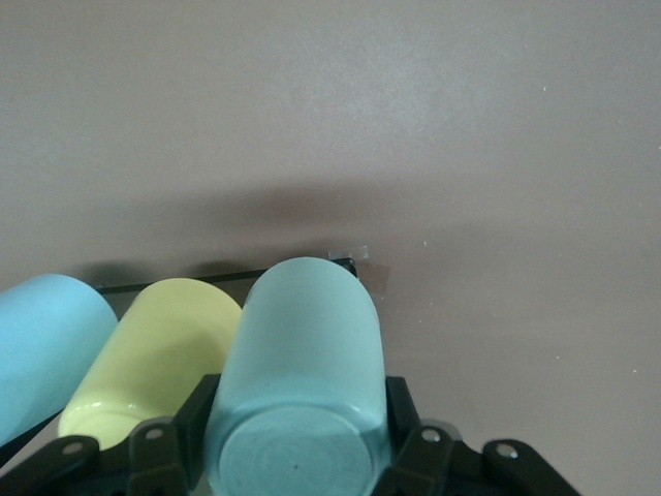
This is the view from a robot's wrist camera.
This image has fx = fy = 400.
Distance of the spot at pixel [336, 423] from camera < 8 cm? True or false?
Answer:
False.
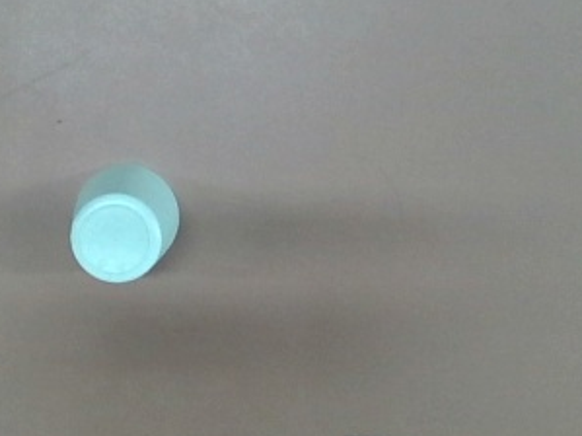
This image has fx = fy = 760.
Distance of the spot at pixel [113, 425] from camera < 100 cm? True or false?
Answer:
True.
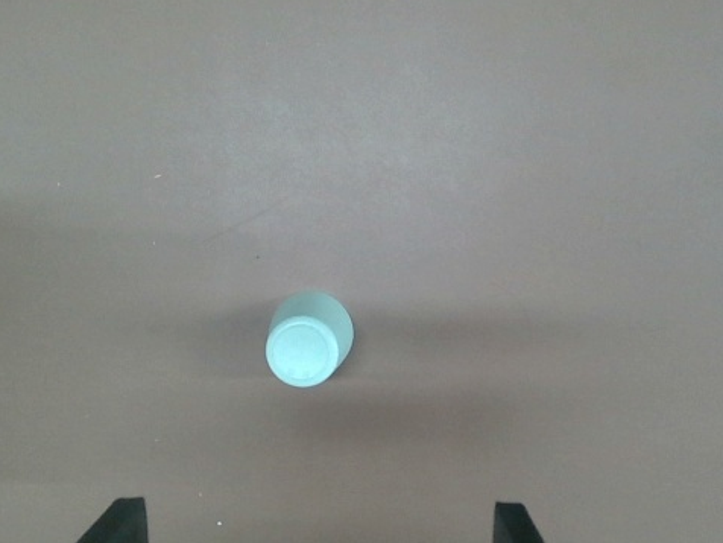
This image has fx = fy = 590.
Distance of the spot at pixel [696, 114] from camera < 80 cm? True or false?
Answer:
True.
